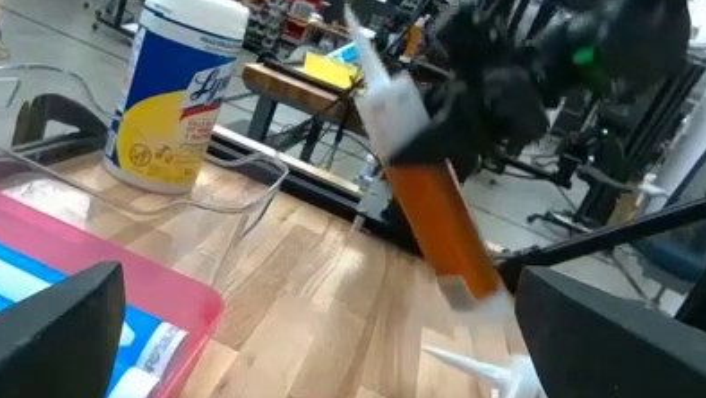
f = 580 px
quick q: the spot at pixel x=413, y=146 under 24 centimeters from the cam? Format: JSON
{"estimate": false}
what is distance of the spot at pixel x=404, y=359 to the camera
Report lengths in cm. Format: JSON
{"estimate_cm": 51.6}
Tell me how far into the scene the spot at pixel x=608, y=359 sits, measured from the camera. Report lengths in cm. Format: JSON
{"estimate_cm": 8.8}
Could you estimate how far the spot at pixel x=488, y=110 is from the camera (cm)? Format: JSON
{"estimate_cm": 44.2}
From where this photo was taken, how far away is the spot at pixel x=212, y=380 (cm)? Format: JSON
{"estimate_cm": 38.3}
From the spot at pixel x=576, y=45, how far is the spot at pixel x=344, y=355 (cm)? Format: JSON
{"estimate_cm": 29.5}
